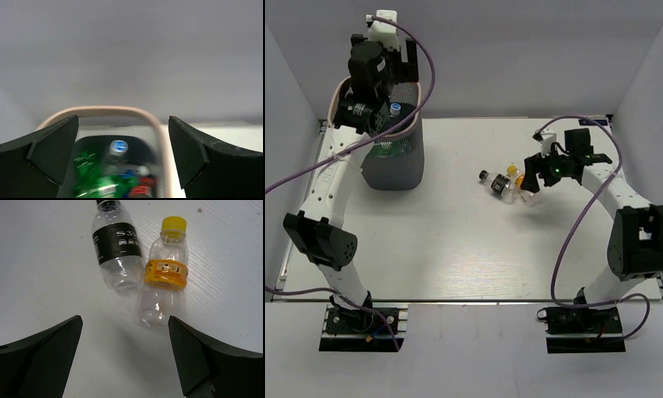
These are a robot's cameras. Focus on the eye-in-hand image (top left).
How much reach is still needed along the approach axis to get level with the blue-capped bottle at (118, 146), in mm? 85mm
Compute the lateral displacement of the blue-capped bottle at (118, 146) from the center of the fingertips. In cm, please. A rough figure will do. Left by 2cm
